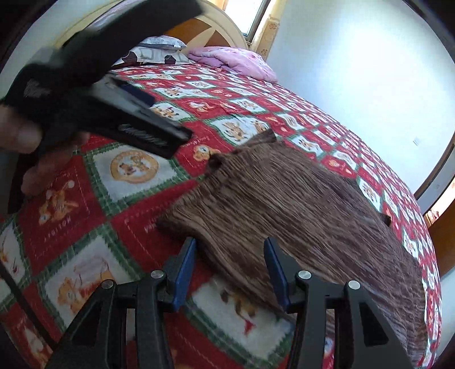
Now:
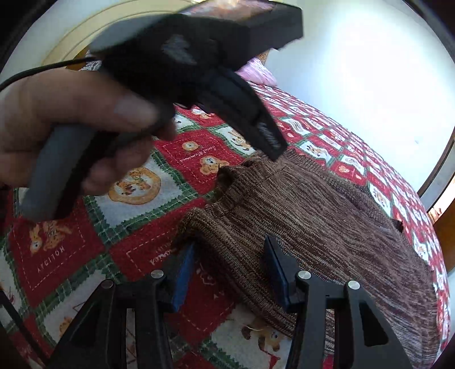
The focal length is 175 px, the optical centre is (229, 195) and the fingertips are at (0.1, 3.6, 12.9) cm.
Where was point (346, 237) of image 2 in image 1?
[325, 222]
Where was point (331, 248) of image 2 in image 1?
[309, 229]
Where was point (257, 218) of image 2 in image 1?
[239, 197]
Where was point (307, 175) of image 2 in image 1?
[293, 165]
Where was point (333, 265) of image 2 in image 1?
[310, 244]
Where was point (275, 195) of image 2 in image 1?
[258, 179]
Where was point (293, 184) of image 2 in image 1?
[277, 171]
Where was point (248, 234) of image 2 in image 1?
[231, 210]
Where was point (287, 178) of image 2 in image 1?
[272, 166]
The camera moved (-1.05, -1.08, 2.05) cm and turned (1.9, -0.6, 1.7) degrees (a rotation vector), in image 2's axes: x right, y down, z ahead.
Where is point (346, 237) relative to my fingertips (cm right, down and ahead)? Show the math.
In image 1: (325, 222)
Lens distortion: too large to triangulate
Depth by eye ≈ 14.6 cm
Right of the camera ≈ 11.9 cm
Down from the camera ≈ 4.3 cm
Offset = (right, down, depth) − fingertips = (11.9, 4.3, 14.6) − (0.1, 3.6, 12.9) = (11.8, 0.7, 1.7) cm
Between the fingers? no
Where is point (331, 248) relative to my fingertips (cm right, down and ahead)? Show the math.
In image 1: (309, 229)
Lens distortion: too large to triangulate
Depth by eye ≈ 12.9 cm
Right of the camera ≈ 8.8 cm
Down from the camera ≈ 4.7 cm
Offset = (right, down, depth) − fingertips = (8.8, 4.7, 12.9) − (0.1, 3.6, 12.9) = (8.7, 1.1, 0.0) cm
Between the fingers? no
